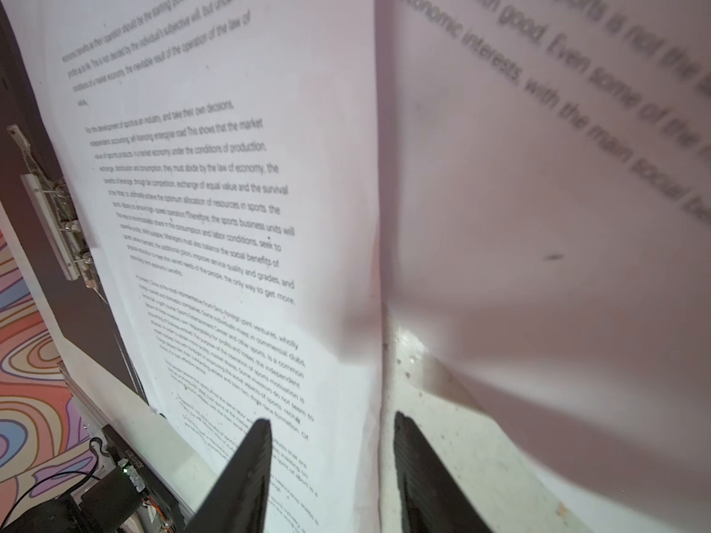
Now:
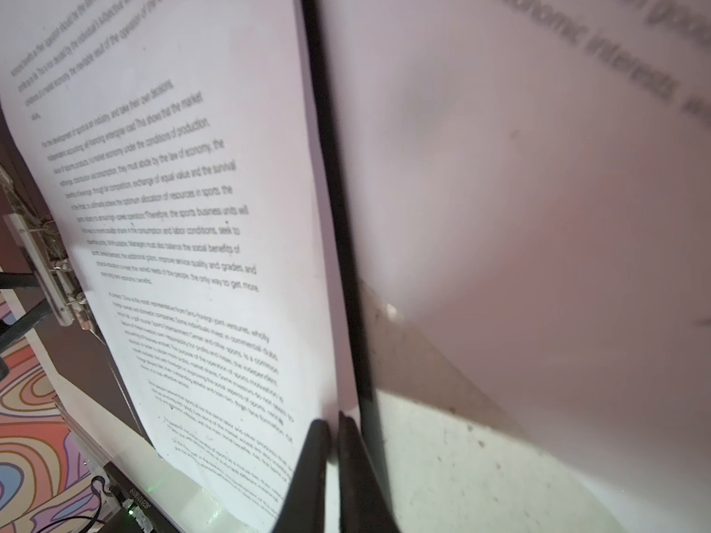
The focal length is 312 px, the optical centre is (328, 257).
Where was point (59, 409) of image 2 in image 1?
[63, 373]
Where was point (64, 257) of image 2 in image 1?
[73, 218]
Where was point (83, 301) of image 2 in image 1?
[89, 261]
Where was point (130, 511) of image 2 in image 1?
[125, 469]
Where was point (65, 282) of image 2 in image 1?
[74, 242]
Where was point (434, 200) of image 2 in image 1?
[361, 159]
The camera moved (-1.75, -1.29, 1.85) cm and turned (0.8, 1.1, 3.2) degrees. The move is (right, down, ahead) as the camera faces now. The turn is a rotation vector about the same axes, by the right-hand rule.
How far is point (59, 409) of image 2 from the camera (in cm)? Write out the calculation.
In image 1: (63, 373)
Lens distortion: small, but non-square pixels can throw off triangulation
Depth by eye ≈ 57.1 cm
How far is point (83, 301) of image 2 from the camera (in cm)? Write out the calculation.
In image 1: (89, 261)
Lens distortion: small
Corrected for the turn = (89, 261) rotated by (-0.8, -1.1, -3.2) degrees = (80, 279)
Shift in y = 279 − 301 = -22 px
Pixels from centre = 279 − 257 = 22 px
Depth = (focal length × move down − pixels from centre × move ahead) ÷ shift = (312 × (-1.29) − 22 × 1.85) ÷ (-22) = (-402.48 − 40.7) ÷ (-22) = -443.18 ÷ (-22) = 20.1 cm
